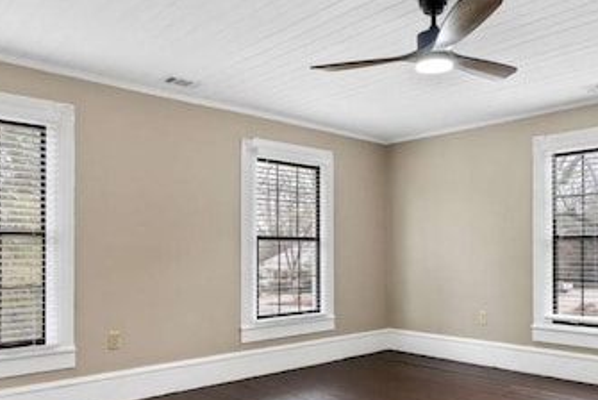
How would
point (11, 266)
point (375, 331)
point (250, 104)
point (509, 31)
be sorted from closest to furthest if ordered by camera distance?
point (509, 31)
point (11, 266)
point (250, 104)
point (375, 331)

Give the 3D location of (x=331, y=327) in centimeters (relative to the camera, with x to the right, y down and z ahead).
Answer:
(36, 138, 572)

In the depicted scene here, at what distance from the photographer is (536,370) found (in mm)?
4717

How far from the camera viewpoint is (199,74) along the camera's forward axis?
439 centimetres

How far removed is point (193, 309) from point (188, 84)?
6.14 feet

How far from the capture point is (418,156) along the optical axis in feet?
20.1

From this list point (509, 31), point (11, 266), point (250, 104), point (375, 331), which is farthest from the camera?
point (375, 331)

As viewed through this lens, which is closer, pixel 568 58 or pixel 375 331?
pixel 568 58

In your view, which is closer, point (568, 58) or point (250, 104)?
point (568, 58)

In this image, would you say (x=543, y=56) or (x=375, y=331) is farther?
(x=375, y=331)

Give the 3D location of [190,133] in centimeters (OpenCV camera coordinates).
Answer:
(-91, -55, 495)

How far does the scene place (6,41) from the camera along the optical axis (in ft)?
12.9

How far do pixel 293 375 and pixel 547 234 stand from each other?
9.00ft

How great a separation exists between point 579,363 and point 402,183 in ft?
9.16

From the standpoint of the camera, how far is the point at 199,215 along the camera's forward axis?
4.91 meters

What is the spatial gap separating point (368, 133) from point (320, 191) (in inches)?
35.5

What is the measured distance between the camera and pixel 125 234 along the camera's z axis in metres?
4.51

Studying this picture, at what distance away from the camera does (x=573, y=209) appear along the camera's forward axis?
468 centimetres

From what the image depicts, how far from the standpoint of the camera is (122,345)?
14.4 feet

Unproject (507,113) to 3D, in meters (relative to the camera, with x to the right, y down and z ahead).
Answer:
(2.01, -0.82, 5.09)

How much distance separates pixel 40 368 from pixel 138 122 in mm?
2007

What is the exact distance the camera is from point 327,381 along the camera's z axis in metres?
4.79

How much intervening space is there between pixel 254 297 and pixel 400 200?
2.17 metres
